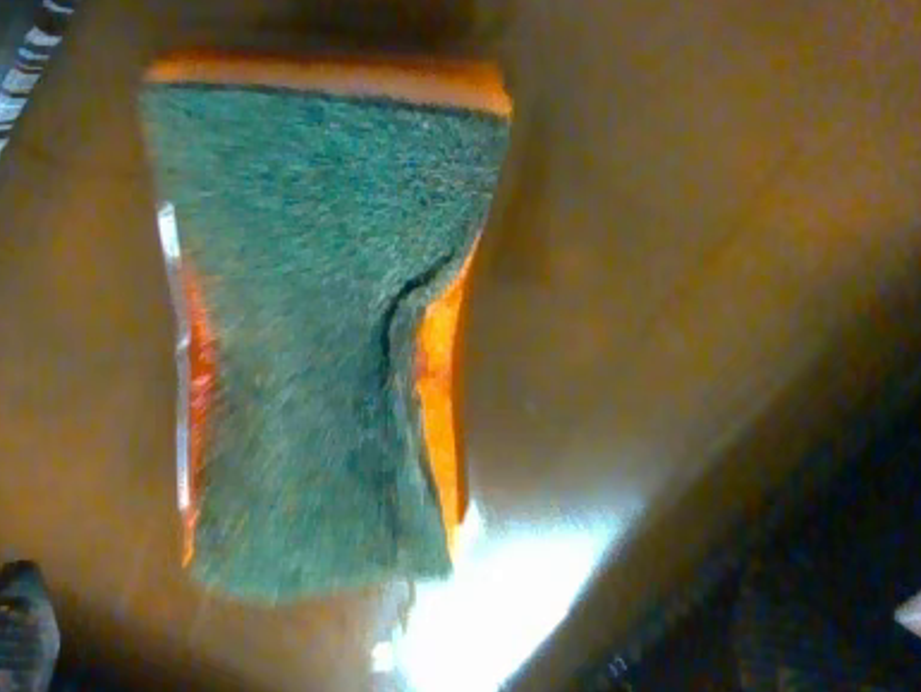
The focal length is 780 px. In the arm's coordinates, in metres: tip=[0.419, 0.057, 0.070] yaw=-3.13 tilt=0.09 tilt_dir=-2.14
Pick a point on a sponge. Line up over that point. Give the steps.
Sponge: pixel (326, 348)
Going straight down, the gripper lands at: (382, 410)
Error right in the picture: about -0.010 m
Error up in the picture: about 0.012 m
Picture right, in the arm's axes = (cos(yaw), sin(yaw)) = (cos(-3.13), sin(-3.13)) = (-1.000, -0.012)
Picture up, in the arm's axes = (-sin(yaw), cos(yaw)) = (0.012, -1.000)
Move = error right * picture right + error up * picture up = -0.010 * (-1.000, -0.012) + 0.012 * (0.012, -1.000) = (0.010, -0.012) m
Target = tip + move = (0.419, 0.057) + (0.010, -0.012) = (0.429, 0.045) m
Distance to move = sqrt(0.010^2 + (-0.012)^2) = 0.016 m
Lined up before the move (within 0.02 m)? 0.016 < 0.02, so yes
